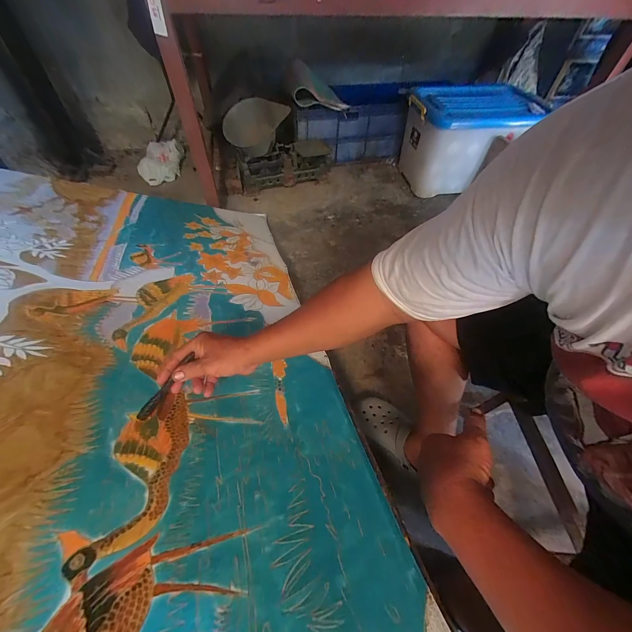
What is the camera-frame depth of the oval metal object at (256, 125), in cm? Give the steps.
Edge pixels: (225, 115), (288, 115)
True size across the line of sight ≈ 28.3 cm
Size in the image = 288 − 225 = 63 px
Focal length ≈ 280 px
Depth = focal length × true size / size in the image = 280 × 28.3 / 63 = 125.8 cm
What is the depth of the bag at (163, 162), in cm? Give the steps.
Edge pixels: (160, 141), (160, 185)
True size across the line of sight ≈ 23.6 cm
Size in the image = 185 − 141 = 44 px
Depth = focal length × true size / size in the image = 280 × 23.6 / 44 = 150.2 cm
